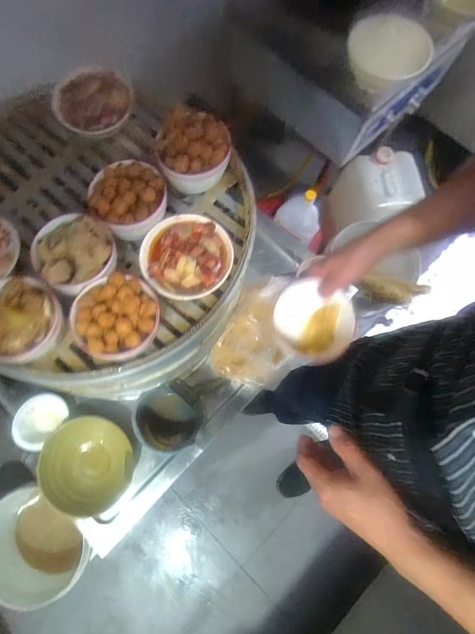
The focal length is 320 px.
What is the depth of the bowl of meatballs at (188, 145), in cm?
55.8
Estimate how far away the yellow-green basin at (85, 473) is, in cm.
71.7
